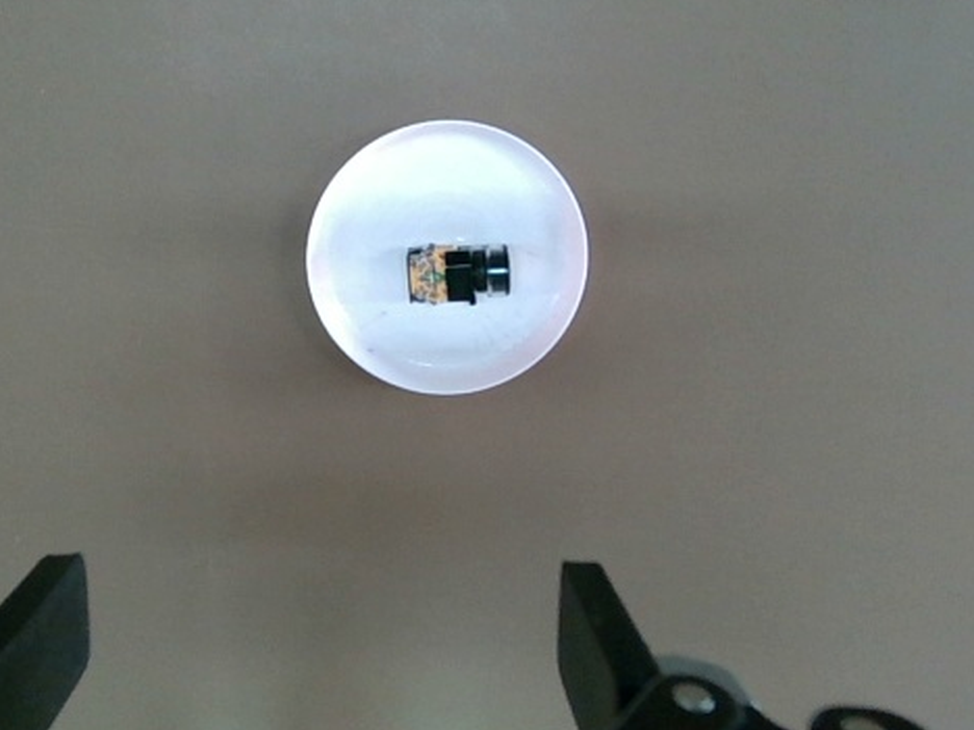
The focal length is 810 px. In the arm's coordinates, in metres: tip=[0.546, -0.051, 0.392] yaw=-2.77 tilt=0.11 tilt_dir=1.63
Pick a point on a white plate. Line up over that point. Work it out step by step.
White plate: at (431, 181)
Where the gripper would land: (381, 250)
Offset right in the image ≈ 0.033 m
Offset up in the image ≈ 0.045 m
Image right, in the arm's axes = (cos(yaw), sin(yaw)) = (cos(-2.77), sin(-2.77)) = (-0.932, -0.363)
Image up, in the arm's axes = (-sin(yaw), cos(yaw)) = (0.363, -0.932)
Move = offset right × image right + offset up × image up = 0.033 × (-0.932, -0.363) + 0.045 × (0.363, -0.932) = (-0.014, -0.054) m
Target = tip + move = (0.546, -0.051) + (-0.014, -0.054) = (0.532, -0.105) m
Distance to move = √((-0.014)² + (-0.054)²) = 0.056 m
Lined up already (within 0.02 m)? 0.056 ≥ 0.02, so no
